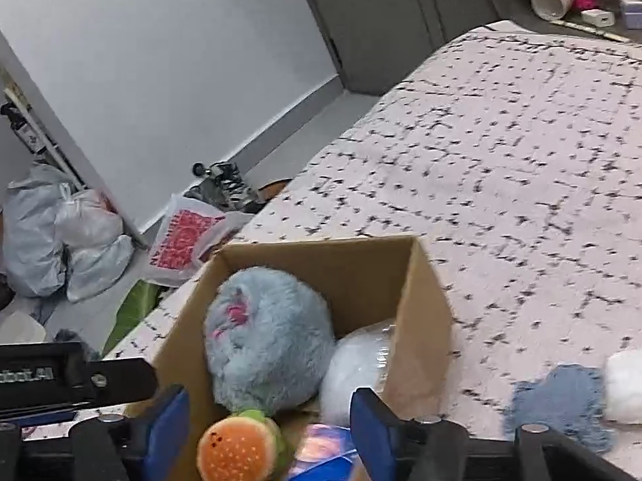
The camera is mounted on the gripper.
Q1. Measure the width of the plush toy at [271, 341] from the image.
[a] 39 mm
[b] 85 mm
[c] 27 mm
[d] 58 mm
A1. b

